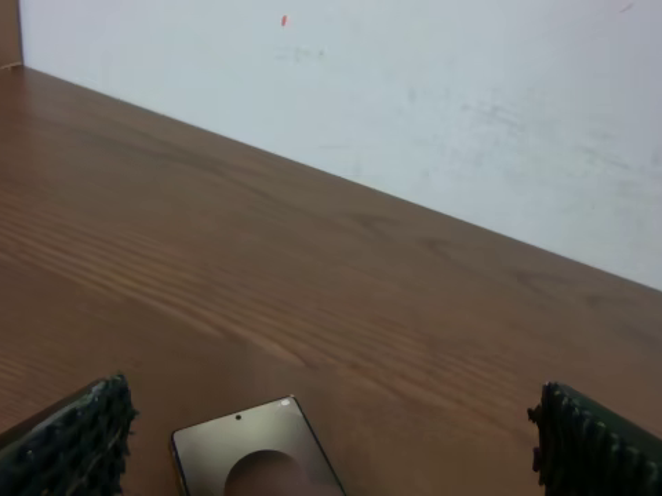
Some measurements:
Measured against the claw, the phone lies left.
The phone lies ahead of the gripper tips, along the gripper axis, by 9.7 cm.
